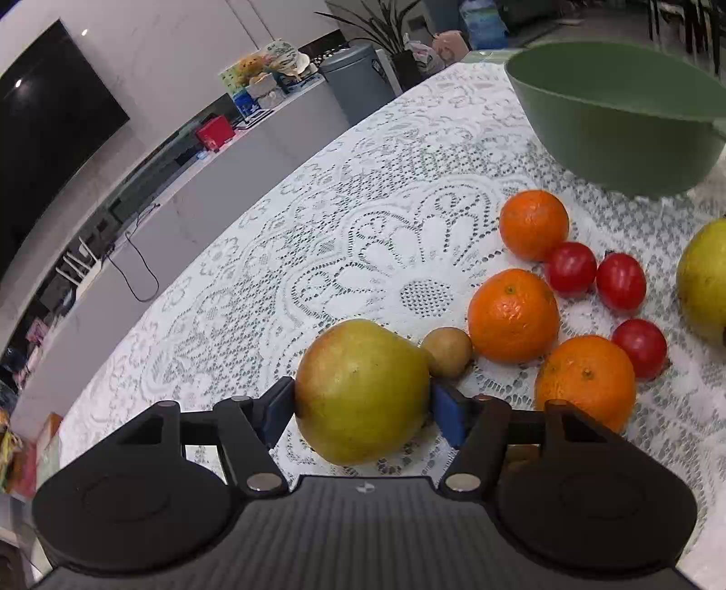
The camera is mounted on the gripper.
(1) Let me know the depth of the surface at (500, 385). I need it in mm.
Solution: 155 mm
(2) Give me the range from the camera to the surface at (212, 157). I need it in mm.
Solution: 1239 mm
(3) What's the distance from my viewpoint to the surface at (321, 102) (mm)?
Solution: 1358 mm
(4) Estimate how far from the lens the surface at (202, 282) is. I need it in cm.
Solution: 34.8 cm
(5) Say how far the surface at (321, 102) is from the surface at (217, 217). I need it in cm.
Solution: 70.6 cm
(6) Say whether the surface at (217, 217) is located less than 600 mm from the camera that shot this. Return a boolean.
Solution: false
